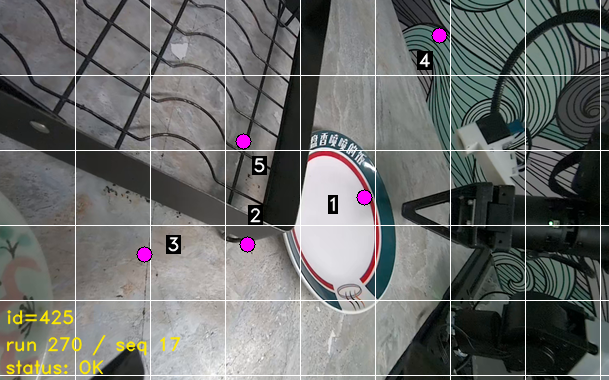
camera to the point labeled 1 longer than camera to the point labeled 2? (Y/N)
Y
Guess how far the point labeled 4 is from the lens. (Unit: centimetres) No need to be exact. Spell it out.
sixty-eight centimetres
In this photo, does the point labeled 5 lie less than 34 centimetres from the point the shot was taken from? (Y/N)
Y
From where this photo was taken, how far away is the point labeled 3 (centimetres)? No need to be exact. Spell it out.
nineteen centimetres
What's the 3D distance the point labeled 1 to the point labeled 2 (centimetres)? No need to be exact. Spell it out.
twenty centimetres
